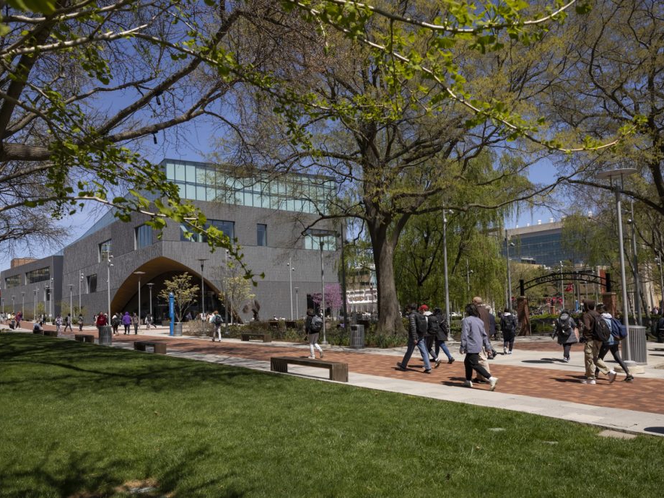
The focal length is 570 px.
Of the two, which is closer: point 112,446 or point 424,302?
point 112,446

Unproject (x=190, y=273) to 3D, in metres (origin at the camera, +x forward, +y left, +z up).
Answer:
(61.55, 15.20, -2.68)

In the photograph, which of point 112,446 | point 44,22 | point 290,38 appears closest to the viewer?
point 44,22

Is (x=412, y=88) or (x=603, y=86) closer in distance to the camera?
(x=412, y=88)

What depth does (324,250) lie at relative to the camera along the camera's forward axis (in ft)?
209

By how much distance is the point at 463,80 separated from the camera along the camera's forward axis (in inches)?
206

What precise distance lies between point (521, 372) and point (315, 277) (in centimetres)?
5215

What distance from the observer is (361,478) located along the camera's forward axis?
5564 millimetres

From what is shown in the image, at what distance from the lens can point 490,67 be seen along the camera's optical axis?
2227cm

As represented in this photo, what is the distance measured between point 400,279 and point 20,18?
30422 millimetres

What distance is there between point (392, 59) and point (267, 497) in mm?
4249

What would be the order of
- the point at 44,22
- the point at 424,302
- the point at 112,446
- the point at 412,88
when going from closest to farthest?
the point at 44,22 → the point at 112,446 → the point at 412,88 → the point at 424,302

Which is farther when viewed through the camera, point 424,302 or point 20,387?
point 424,302

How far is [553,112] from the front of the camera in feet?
74.5

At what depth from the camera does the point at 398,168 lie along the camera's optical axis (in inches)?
820

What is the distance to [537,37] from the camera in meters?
5.21

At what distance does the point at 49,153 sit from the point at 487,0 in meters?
7.69

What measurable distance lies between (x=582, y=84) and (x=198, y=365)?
1816 cm

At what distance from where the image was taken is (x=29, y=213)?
20.5 meters

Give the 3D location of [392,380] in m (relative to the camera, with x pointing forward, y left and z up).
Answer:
(12.85, -1.34, -2.94)

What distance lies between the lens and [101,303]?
230 feet

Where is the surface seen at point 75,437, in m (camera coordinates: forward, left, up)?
(7.17, 3.23, -2.37)

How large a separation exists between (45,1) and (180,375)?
37.1ft
